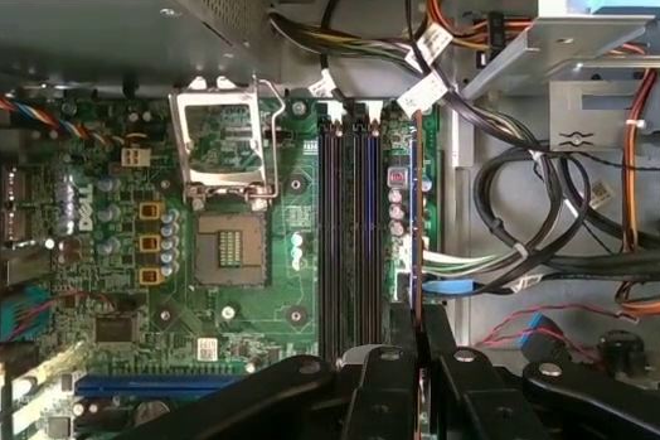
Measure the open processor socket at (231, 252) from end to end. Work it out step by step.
Physical span ≈ 4.0 cm
Opposite edges: (231, 213), (231, 284)
Span in the image = 284 - 213 = 71 px
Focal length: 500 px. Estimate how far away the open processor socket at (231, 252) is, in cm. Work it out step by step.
Distance = focal length × physical span / span in the image = 500 × 4.0 / 71 = 28.2 cm
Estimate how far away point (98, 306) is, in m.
0.28
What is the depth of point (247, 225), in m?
0.28
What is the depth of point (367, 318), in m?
0.28
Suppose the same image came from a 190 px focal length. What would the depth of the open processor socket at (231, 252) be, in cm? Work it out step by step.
Distance = focal length × physical span / span in the image = 190 × 4.0 / 71 = 10.7 cm
